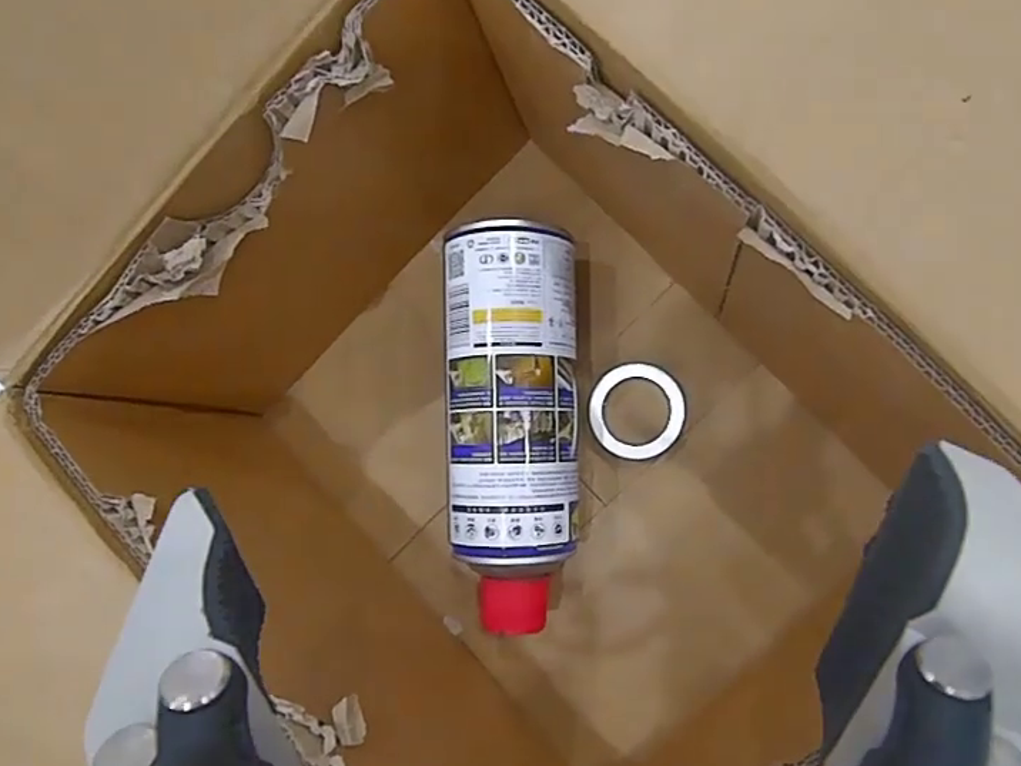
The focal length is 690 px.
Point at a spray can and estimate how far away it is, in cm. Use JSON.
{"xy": [508, 394], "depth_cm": 31.7}
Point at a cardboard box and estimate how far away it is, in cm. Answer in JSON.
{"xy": [906, 27], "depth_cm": 18.8}
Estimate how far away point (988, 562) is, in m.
0.080
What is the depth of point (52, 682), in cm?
23.1
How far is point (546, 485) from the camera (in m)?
0.321
